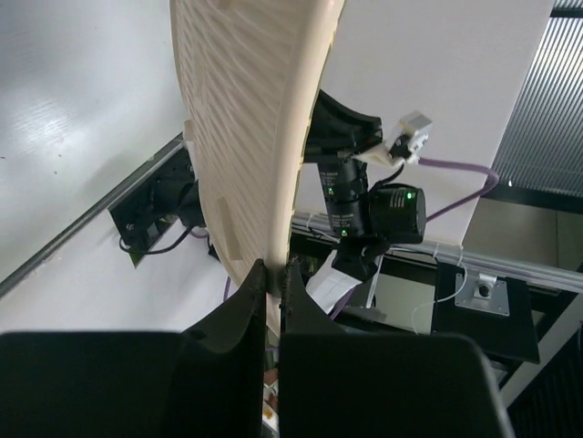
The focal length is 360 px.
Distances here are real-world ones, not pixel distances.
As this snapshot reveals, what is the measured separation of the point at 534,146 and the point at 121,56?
2.46 m

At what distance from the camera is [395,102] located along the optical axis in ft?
2.15

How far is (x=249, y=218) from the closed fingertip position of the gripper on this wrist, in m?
0.03

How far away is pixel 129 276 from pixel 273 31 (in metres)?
0.57

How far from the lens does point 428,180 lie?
0.73 m

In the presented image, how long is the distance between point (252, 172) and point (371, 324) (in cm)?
416.2

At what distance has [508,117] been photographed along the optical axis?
60.8 centimetres

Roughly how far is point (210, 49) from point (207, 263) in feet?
2.34

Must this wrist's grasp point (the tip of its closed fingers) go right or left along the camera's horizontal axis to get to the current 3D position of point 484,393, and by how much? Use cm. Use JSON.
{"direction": "right", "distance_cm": 2.3}

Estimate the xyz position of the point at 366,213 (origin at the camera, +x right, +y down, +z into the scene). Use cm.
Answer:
(9.5, -1.2, 45.4)

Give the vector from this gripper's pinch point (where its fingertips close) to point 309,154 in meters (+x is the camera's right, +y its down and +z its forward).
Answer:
(0.027, -0.098, 0.284)

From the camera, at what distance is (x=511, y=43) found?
0.54 meters

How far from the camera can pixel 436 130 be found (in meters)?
0.66

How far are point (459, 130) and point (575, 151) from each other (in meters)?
2.07

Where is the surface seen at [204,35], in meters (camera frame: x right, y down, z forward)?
(-0.038, -0.082, 0.156)

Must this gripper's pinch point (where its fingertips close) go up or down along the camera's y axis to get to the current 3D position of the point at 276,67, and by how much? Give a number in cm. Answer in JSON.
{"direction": "up", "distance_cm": 6.1}

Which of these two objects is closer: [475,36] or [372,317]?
[475,36]

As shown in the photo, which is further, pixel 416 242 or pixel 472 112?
pixel 472 112

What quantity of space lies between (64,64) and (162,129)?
192 millimetres

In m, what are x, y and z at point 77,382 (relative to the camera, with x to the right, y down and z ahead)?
(-0.019, 0.014, 0.031)

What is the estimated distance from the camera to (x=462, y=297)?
2.702ft

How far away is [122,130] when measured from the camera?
519 millimetres

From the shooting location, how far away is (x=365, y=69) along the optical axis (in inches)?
25.21

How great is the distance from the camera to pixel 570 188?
89.93 inches

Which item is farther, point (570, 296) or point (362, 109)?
point (570, 296)

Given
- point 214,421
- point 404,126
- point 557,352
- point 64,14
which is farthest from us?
point 557,352

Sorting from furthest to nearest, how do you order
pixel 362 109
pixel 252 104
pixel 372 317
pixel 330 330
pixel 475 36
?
pixel 372 317
pixel 362 109
pixel 475 36
pixel 252 104
pixel 330 330
